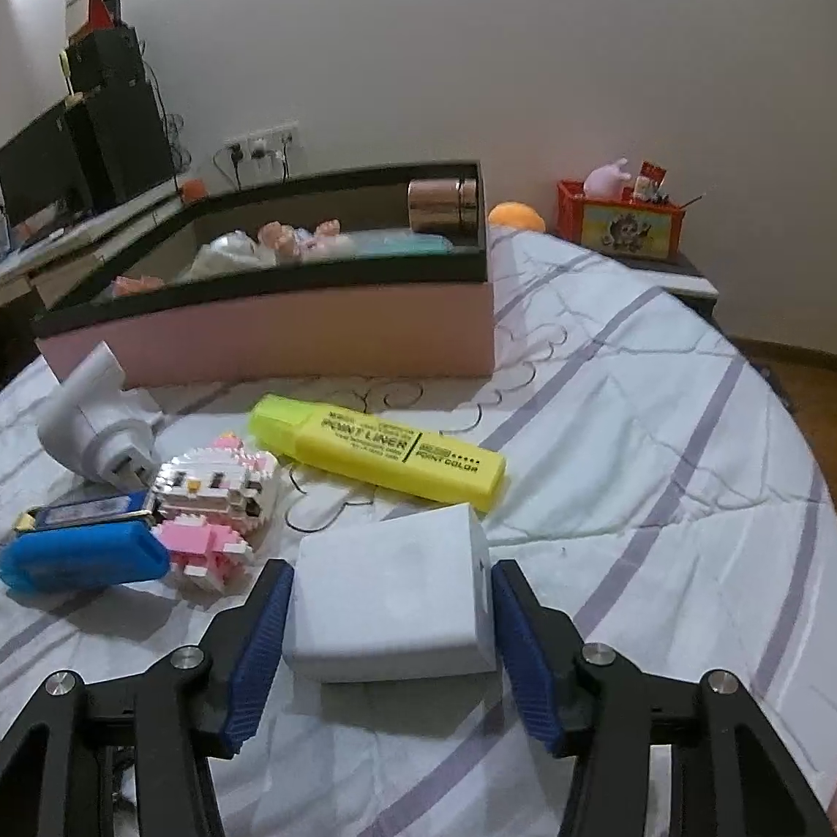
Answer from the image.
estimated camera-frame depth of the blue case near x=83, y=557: 0.118 meters
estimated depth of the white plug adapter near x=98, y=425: 0.161 meters
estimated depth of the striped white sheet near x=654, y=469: 0.142 meters
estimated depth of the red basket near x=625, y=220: 0.905 meters
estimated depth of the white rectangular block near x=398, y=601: 0.101 meters
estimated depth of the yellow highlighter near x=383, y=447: 0.154 meters
